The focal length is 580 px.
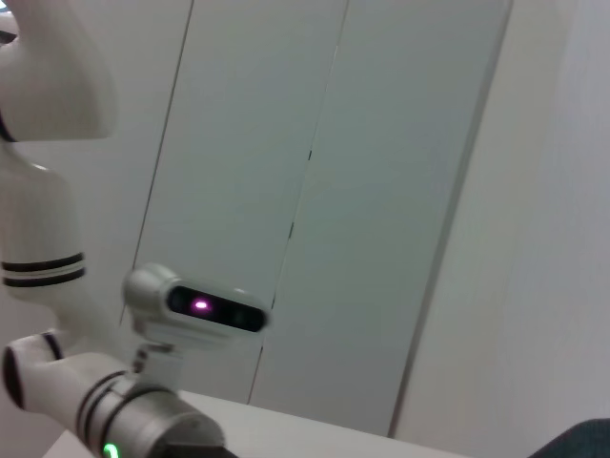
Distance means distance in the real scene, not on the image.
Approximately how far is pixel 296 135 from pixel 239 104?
15.4cm

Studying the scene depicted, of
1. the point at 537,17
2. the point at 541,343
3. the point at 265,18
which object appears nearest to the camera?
the point at 541,343

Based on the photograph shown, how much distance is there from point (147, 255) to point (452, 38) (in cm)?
89.3

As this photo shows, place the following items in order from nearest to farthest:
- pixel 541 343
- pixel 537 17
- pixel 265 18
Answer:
pixel 541 343, pixel 537 17, pixel 265 18

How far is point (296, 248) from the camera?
1404 millimetres

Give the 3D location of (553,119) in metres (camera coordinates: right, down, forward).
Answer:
(0.398, -0.184, 0.960)

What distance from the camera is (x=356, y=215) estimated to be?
1384mm

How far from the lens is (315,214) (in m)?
1.388

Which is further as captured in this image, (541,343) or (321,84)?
(321,84)

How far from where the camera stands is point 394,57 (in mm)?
1340

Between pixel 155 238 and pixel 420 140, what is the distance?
0.688 metres

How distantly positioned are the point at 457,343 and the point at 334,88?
0.638 metres

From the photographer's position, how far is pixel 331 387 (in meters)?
1.449

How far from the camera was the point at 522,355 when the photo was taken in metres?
0.883

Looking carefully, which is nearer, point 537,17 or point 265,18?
point 537,17

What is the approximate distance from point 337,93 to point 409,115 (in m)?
0.175

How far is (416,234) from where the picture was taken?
1.382 meters

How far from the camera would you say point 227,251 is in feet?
4.668

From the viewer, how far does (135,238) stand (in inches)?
57.23

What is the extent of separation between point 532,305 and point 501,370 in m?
0.124

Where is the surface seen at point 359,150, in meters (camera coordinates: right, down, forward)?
(0.114, -0.192, 1.366)

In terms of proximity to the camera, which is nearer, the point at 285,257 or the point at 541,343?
the point at 541,343

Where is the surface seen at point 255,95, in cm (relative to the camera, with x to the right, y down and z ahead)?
(-13.1, -31.9, 136.0)
